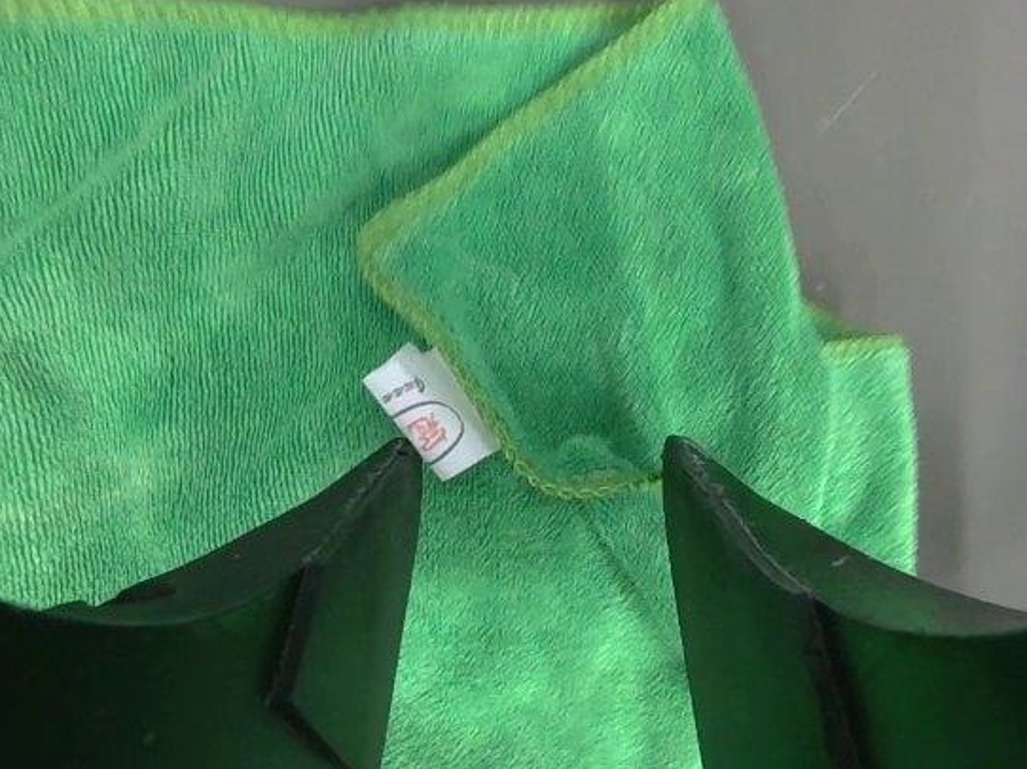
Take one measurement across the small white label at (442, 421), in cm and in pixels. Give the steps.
Real size ≈ 2.8 cm
Edge pixels: (392, 358), (474, 462)
Size in the image = √((474 - 392)² + (462 - 358)²) = 132 px
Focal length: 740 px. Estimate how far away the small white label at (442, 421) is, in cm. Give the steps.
Depth = focal length × real size / size in the image = 740 × 2.8 / 132 = 15.7 cm
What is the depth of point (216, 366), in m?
0.154
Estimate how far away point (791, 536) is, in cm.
9.3
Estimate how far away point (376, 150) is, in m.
0.157
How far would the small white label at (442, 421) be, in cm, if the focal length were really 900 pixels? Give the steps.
Depth = focal length × real size / size in the image = 900 × 2.8 / 132 = 19.1 cm
